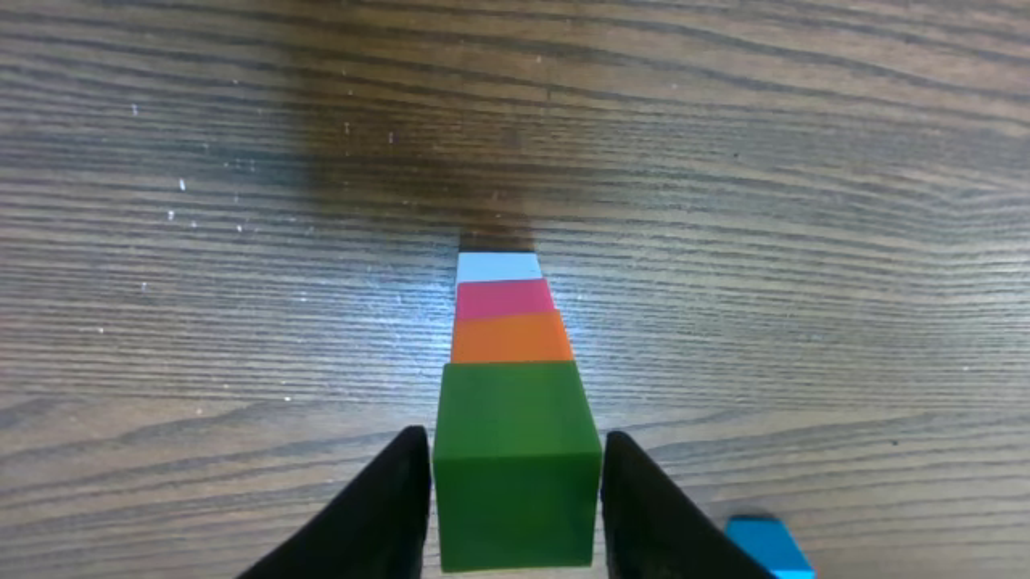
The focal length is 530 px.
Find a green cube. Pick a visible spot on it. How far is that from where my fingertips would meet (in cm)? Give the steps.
Where the fingertips would meet: at (514, 457), depth ~ 9.9 cm
Green cube: at (517, 447), depth ~ 8.2 cm
Forward = object depth - fingertip depth = 8.2 - 9.9 = -1.7 cm
Right of the fingertips ~ 0.0 cm
Down from the fingertips ~ -0.7 cm
Distance = sqrt(forward**2 + right**2 + down**2) = sqrt((-1.7)**2 + 0.0**2 + (-0.7)**2) = 1.8 cm
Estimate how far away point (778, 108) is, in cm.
16.3
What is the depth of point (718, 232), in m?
0.178
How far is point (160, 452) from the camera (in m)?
0.197
